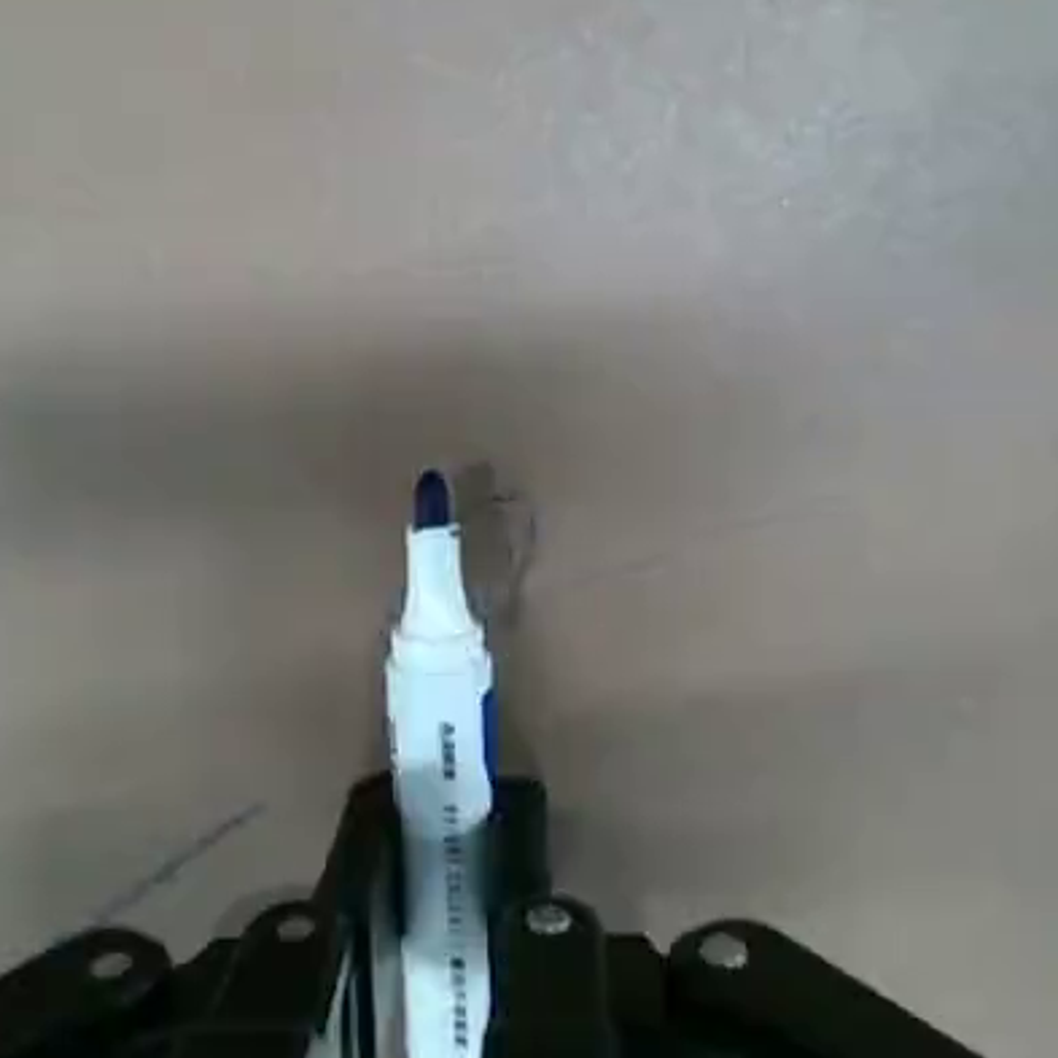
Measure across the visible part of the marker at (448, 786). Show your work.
Real span ≈ 1.3 cm
Endpoints: (398, 789), (492, 785)
Apparent span = √((492 - 398)² + (789 - 785)²) = 94 px
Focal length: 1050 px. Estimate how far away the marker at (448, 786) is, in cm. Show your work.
Distance = focal length · real span / apparent span = 1050 · 1.3 / 94 = 14.5 cm
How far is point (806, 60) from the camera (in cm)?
13.9
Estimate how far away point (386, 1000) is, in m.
0.134
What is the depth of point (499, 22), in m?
0.139
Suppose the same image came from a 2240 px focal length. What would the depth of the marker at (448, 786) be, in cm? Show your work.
Distance = focal length · real span / apparent span = 2240 · 1.3 / 94 = 31.0 cm
